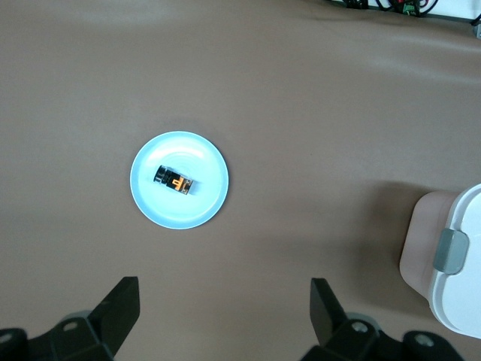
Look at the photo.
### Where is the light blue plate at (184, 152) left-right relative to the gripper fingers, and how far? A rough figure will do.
Left 4 inches

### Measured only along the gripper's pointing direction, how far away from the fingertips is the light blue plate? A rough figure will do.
Around 16 inches

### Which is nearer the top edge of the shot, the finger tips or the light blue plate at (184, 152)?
The light blue plate at (184, 152)

